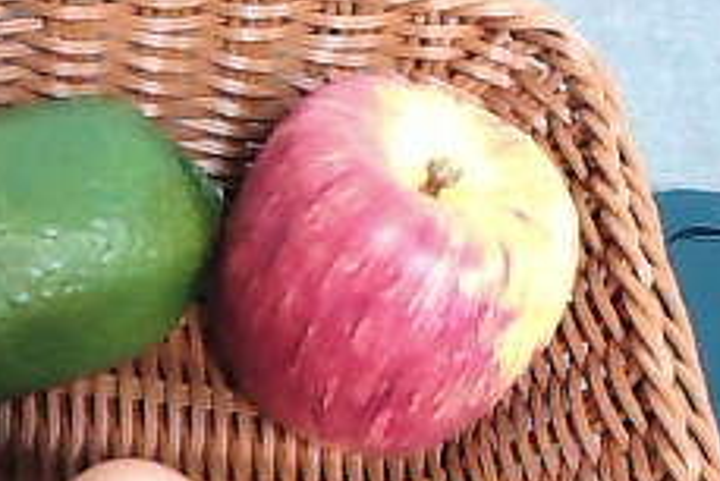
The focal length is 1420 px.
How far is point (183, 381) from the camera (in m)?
0.32
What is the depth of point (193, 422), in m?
0.32
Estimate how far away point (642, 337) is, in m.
0.30
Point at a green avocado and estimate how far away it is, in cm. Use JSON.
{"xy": [20, 246], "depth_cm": 26.1}
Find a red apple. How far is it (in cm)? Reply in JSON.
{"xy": [397, 256], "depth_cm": 26.5}
